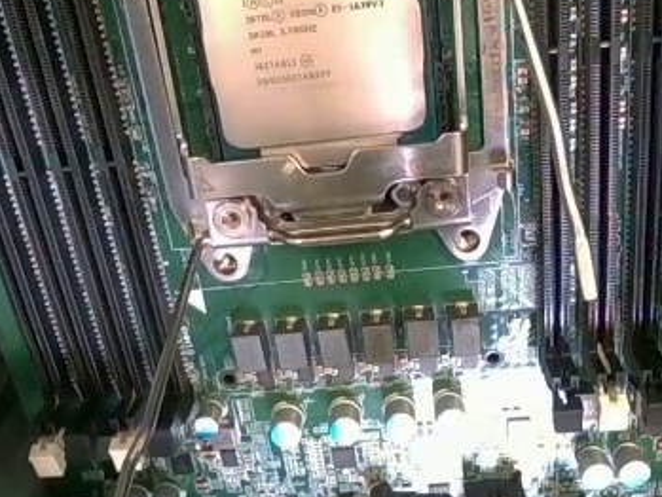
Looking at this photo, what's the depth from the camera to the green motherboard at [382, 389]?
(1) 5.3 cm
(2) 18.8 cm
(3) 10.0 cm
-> (2) 18.8 cm
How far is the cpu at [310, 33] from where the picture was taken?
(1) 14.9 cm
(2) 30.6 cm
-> (1) 14.9 cm
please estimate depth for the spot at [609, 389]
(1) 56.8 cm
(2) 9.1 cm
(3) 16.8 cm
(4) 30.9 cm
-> (3) 16.8 cm
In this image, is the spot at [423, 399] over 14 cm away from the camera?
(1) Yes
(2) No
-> (1) Yes
